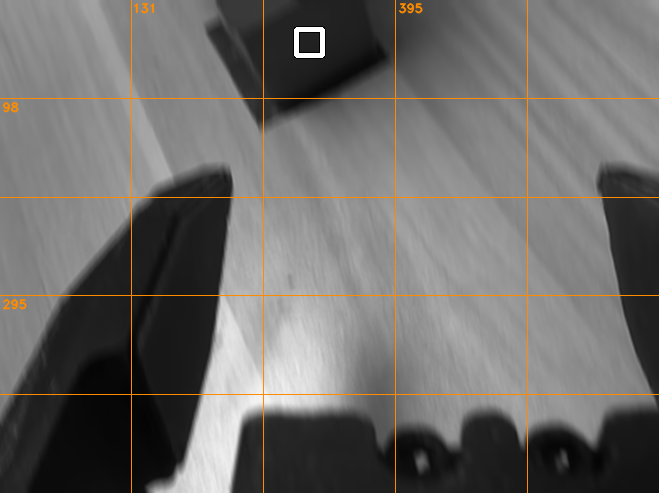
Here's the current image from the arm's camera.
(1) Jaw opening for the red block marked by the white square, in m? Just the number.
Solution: 0.040
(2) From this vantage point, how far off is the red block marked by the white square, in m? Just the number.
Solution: 0.195
